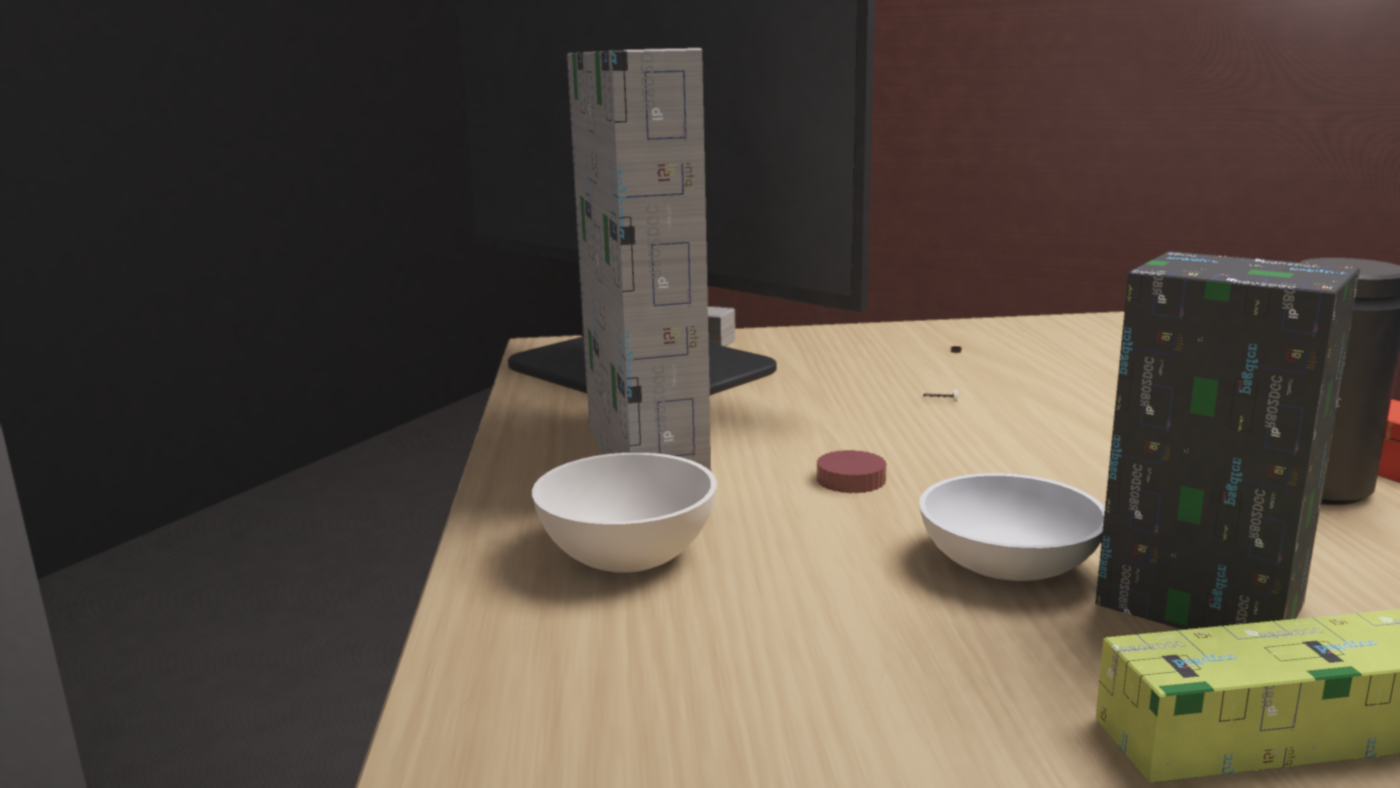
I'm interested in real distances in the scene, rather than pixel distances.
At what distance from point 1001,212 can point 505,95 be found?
3279mm

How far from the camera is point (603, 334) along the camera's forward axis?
724mm

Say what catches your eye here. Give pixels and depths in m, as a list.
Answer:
- box (643, 248): 0.629 m

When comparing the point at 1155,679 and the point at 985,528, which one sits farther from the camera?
the point at 985,528

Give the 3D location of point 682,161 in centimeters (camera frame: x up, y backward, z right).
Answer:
(13.6, -62.0, -1.0)

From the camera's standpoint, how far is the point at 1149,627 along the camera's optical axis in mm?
534

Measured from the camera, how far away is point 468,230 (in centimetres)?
396.0

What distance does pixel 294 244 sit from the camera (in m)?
3.27

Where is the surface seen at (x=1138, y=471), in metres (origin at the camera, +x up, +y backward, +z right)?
(-0.038, -0.524, 0.216)

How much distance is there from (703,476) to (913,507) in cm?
14.5

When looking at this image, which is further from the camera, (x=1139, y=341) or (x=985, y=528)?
(x=985, y=528)

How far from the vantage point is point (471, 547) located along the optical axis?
64.1 cm

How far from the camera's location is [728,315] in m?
1.06

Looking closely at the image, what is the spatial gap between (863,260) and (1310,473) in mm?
366

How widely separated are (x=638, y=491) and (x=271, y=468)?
2.94 metres

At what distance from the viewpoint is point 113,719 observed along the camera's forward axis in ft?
6.91

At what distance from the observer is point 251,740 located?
6.654 feet

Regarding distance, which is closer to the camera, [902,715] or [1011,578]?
[902,715]
